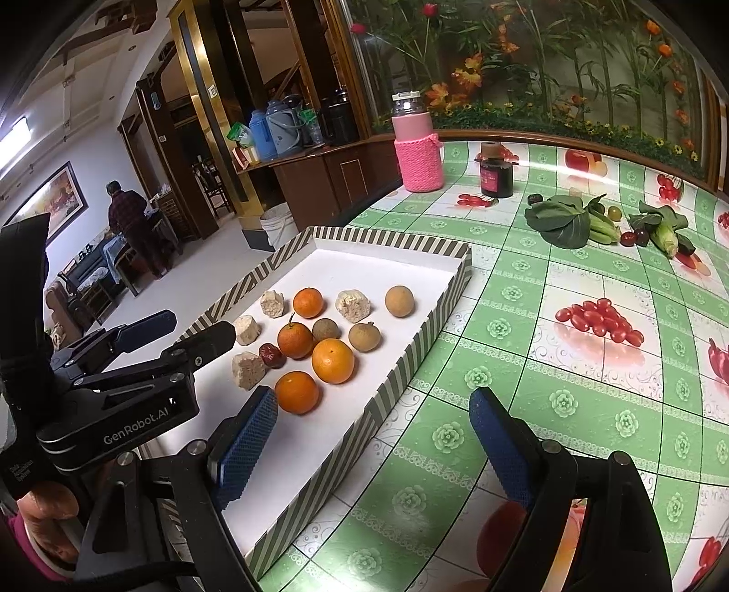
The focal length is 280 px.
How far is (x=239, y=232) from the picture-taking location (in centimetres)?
286.7

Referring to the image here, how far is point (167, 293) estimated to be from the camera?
2.28 m

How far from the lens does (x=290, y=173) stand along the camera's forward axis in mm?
1453

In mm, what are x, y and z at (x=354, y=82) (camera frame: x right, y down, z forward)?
(-86, -1147, 1038)

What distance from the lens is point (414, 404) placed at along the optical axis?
18.9 centimetres

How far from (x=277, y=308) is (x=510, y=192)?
399 millimetres

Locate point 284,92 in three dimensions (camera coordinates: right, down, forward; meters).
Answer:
(-0.625, -1.579, 1.469)

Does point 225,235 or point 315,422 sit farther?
point 225,235

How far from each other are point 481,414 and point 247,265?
235.4 cm

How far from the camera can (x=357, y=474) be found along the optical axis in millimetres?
159

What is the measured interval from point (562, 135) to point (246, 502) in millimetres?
1419

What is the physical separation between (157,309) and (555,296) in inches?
114.25

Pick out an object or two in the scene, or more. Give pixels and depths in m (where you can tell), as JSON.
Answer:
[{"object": "person", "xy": [132, 228]}, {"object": "red date", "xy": [272, 355], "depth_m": 0.234}, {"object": "green fruit-print tablecloth", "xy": [570, 364], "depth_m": 0.175}]

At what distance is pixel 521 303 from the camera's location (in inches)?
9.13

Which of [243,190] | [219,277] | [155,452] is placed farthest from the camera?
[219,277]

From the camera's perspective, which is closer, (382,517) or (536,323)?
(382,517)

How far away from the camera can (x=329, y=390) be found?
210mm

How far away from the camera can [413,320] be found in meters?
0.24
